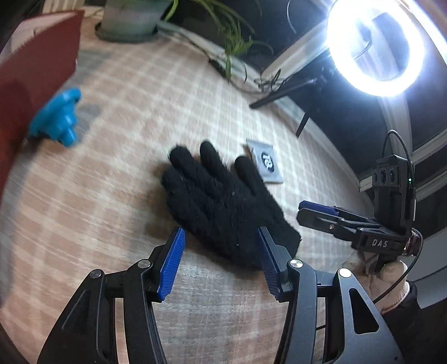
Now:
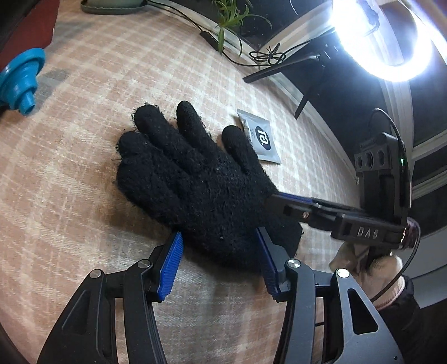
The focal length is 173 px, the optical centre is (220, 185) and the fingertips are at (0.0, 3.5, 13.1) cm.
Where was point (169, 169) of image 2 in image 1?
[199, 196]
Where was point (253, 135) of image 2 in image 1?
[259, 161]
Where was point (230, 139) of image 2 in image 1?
[241, 168]
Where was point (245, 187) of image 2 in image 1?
[254, 206]
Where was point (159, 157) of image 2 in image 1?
[191, 187]
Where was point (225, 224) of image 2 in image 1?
[239, 235]
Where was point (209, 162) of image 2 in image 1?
[226, 189]
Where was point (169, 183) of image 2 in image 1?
[200, 207]
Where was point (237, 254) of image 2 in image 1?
[248, 256]
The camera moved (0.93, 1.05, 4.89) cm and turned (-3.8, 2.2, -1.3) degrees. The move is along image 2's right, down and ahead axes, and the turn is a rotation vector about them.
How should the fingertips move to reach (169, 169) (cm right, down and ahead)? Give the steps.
Same point in image 1: (199, 196)
Lens distortion: too large to triangulate
Estimated depth ~ 11.8 cm
Right of the camera ~ -3.6 cm
Down from the camera ~ -1.2 cm
From the fingertips = (right, down, depth) - fingertips = (-3.6, -1.2, 11.8) - (0.0, 3.5, 13.1) = (-3.6, -4.7, -1.3) cm
Would the fingertips close on that exact spot? no
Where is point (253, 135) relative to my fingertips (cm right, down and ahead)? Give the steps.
Same point in image 1: (259, 161)
Lens distortion: too large to triangulate
Estimated depth ~ 21.1 cm
Right of the camera ~ 4.2 cm
Down from the camera ~ -6.4 cm
From the fingertips = (right, down, depth) - fingertips = (4.2, -6.4, 21.1) - (0.0, 3.5, 13.1) = (4.2, -9.9, 8.0) cm
Would the fingertips close on that exact spot? no
